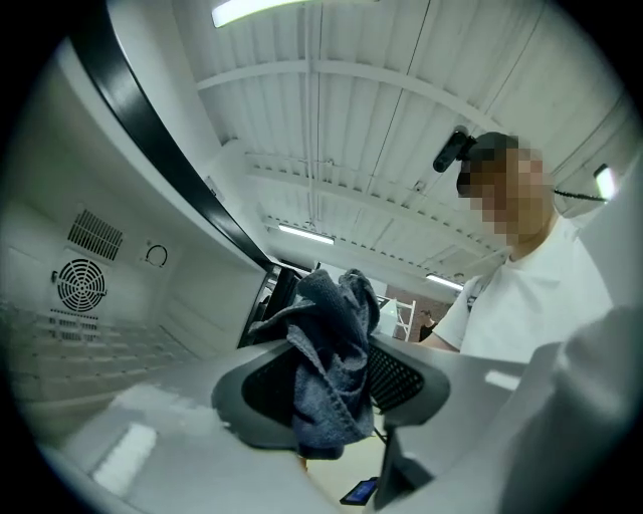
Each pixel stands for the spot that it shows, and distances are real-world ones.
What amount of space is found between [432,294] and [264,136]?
4.74 m

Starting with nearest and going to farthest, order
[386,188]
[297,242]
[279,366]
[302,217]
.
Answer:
1. [279,366]
2. [386,188]
3. [302,217]
4. [297,242]

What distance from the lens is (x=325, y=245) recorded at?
142.85 inches

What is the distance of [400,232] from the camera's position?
2.53 m

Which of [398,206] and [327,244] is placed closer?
[398,206]

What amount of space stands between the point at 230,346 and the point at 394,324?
26.1 cm

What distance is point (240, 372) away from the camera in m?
0.06

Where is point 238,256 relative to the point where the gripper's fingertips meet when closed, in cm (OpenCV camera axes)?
(-11.7, -6.0, 6.3)

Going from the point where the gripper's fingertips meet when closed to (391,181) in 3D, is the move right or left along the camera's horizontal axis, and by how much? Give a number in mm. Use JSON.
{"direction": "right", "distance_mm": 813}

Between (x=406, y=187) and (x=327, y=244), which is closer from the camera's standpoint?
(x=406, y=187)

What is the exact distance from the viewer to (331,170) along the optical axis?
1896 millimetres

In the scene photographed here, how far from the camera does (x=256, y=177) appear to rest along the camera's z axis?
7.157 ft

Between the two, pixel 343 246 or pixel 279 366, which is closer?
pixel 279 366

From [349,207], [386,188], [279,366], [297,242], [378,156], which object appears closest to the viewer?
[279,366]

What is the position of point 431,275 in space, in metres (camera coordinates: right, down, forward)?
(2.100, 0.281, 2.704)

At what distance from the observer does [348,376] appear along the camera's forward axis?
0.09m

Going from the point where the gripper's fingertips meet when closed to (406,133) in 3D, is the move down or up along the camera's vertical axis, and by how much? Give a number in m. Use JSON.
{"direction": "up", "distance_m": 1.318}

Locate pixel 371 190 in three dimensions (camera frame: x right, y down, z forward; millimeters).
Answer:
(624, -1011, 1985)

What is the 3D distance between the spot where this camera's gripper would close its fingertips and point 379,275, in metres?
3.73

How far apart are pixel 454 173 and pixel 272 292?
2.08m

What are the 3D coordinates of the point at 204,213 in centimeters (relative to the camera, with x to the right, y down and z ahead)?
(-10.2, -4.0, 10.4)

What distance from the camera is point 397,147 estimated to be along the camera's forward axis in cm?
130.0

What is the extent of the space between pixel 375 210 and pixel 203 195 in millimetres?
2243

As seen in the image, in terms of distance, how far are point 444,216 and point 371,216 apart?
45.05 inches

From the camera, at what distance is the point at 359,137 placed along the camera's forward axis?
1.35 metres

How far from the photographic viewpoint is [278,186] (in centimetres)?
242.8

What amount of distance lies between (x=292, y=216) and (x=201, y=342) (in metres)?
3.29
